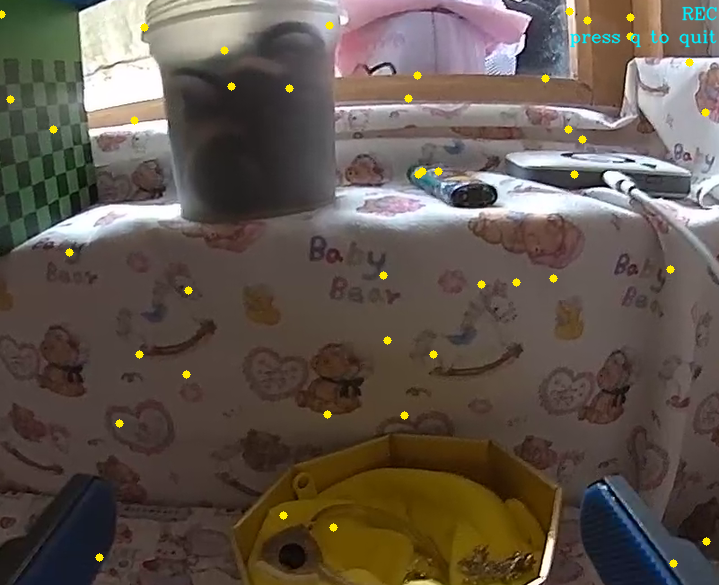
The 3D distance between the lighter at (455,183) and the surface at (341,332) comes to 8.0 centimetres.
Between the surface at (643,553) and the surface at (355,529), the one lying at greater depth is the surface at (355,529).
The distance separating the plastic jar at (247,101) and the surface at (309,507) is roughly 17.1 centimetres.
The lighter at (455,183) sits 23.3 centimetres from the camera.
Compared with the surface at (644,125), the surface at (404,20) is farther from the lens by 6.2 centimetres.
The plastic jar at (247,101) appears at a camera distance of 21.7 centimetres.
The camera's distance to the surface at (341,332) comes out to 22.5 centimetres.
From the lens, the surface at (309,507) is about 21.6 centimetres away.
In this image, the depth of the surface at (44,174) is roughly 24.9 centimetres.
